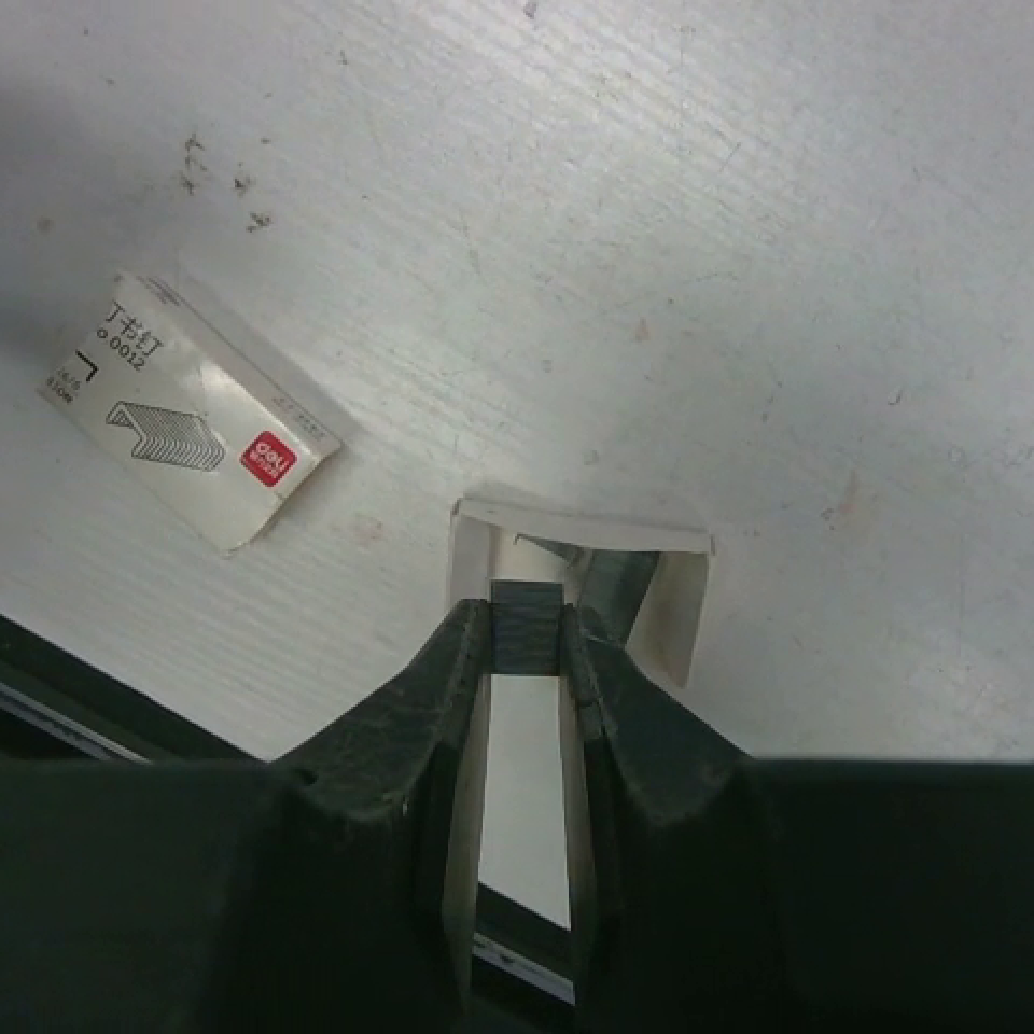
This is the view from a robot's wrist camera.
What's the grasp width for the small white staple box? Answer in metres. Answer in JSON.
Answer:
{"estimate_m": 0.031}
Figure out the length of the small white staple box. Answer in metres. Answer in JSON.
Answer:
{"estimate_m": 0.048}
